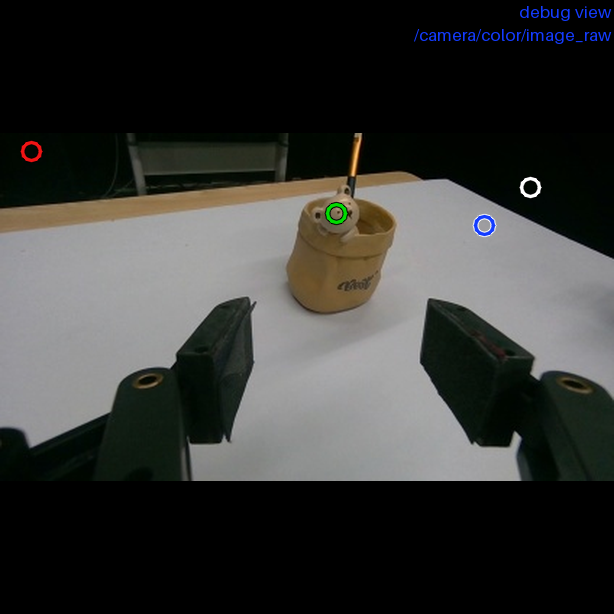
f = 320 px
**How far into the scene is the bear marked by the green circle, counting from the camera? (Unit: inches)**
8.3 inches

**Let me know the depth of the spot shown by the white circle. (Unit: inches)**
30.1 inches

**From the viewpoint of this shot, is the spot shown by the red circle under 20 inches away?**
No

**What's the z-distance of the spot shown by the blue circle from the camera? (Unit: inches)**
19.0 inches

